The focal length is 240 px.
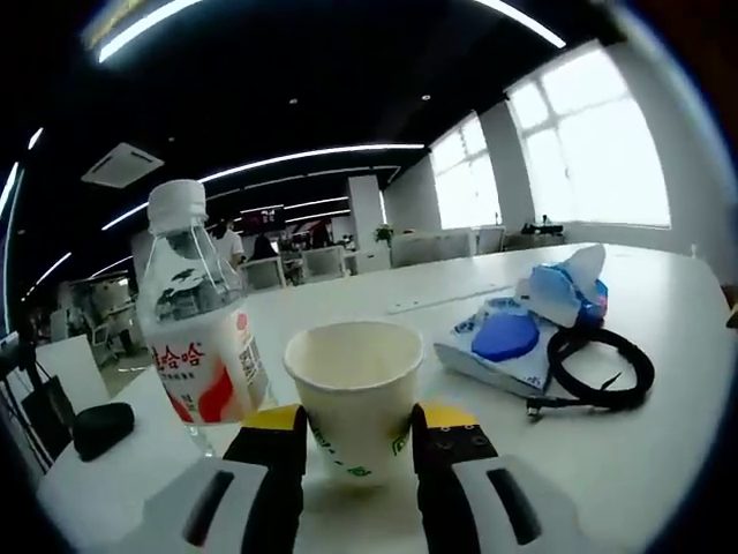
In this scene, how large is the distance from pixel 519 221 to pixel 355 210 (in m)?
3.261

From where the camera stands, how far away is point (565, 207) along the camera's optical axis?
1.613 meters

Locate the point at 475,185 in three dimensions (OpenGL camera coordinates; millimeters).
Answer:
(1499, 1450, -2891)

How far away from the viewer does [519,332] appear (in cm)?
23.5

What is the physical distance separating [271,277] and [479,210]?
2.733m

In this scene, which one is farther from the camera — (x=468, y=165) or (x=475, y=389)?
(x=468, y=165)

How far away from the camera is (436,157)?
3.646 metres

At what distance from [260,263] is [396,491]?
2318 mm

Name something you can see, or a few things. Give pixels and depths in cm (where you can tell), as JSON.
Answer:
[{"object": "coiled black cable", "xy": [600, 369]}, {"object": "plastic bottle", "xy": [200, 317], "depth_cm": 8.3}, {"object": "dark computer mouse", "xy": [102, 425]}, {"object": "paper cup", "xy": [352, 392], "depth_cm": 8.2}]

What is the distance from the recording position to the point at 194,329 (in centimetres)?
8.1

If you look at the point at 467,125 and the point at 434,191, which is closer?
the point at 467,125

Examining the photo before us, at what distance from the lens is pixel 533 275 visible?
9.76 inches

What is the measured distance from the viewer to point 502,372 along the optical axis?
0.176 metres

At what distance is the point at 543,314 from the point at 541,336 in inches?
1.11

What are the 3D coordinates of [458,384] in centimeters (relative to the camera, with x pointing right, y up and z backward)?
(8.8, -9.0, -21.0)

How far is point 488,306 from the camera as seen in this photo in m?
0.335

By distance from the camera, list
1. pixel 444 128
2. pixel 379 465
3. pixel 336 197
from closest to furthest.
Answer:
pixel 379 465 < pixel 444 128 < pixel 336 197

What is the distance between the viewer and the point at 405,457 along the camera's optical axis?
106mm
